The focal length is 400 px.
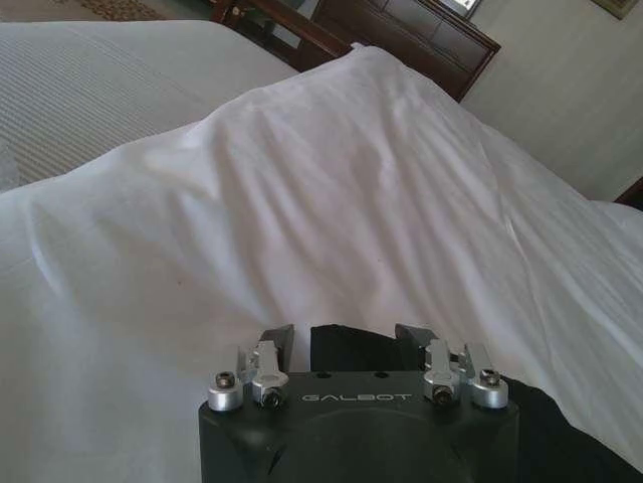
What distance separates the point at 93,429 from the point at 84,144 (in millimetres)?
486

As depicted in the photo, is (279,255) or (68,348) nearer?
(68,348)

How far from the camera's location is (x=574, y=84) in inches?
113.26

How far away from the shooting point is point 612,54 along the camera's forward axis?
274.8 centimetres

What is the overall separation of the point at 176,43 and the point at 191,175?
33.14 inches

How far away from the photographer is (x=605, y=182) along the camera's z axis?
314.1 cm

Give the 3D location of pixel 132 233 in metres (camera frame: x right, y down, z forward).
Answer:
(-0.096, -0.006, 0.197)

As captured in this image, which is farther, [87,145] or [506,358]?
[87,145]

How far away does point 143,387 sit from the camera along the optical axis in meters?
0.15

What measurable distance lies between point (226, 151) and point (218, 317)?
17.2 cm

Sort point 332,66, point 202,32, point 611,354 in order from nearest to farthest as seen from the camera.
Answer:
point 611,354 < point 332,66 < point 202,32

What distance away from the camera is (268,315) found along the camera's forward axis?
211mm

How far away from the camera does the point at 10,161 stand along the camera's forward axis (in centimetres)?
36.1

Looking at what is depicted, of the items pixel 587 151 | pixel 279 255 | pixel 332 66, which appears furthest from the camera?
pixel 587 151

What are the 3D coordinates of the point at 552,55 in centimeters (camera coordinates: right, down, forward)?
(163.5, -137.0, 282.4)

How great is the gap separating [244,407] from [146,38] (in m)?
0.97

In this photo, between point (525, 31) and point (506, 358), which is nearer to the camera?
point (506, 358)

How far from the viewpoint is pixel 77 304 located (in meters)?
0.16

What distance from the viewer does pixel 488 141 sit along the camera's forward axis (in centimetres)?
103.6

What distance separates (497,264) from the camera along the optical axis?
0.43 meters

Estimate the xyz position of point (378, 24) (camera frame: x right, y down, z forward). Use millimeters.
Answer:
(353, -1448, 2571)

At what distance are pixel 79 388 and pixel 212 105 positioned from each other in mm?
744

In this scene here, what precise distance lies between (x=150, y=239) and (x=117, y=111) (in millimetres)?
507
